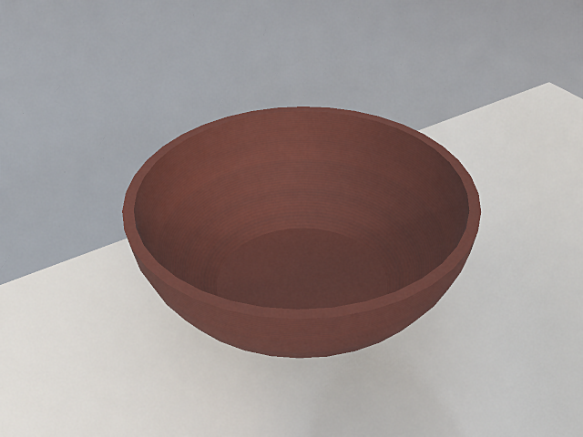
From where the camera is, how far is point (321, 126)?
0.795ft

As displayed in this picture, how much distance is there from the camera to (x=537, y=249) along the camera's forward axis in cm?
24.0

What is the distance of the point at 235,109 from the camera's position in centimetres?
173.4

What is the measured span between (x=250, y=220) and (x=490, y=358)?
84 millimetres

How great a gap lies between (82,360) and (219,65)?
176.4 cm

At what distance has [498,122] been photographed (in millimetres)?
303

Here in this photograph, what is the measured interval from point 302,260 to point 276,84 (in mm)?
1632

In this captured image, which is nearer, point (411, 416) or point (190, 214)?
point (411, 416)

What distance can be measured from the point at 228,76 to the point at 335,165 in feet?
5.459

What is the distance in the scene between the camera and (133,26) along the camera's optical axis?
2.111m

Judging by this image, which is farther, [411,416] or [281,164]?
[281,164]

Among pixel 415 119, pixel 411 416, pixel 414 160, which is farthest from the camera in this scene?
pixel 415 119

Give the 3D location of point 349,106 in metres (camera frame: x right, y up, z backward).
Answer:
(0.131, 0.253, -1.736)

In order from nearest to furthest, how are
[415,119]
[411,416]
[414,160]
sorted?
[411,416] < [414,160] < [415,119]

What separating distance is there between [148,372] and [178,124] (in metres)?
1.520

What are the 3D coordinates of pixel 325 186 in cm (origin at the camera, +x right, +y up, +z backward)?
(1.1, 1.0, -24.6)

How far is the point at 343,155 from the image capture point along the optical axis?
0.244m

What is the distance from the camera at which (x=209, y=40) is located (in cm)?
203.2

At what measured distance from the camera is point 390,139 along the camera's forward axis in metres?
0.235

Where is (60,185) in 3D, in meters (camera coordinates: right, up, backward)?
(-0.455, 0.065, -1.507)

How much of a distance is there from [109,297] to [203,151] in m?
0.052

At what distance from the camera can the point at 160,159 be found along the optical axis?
0.221m
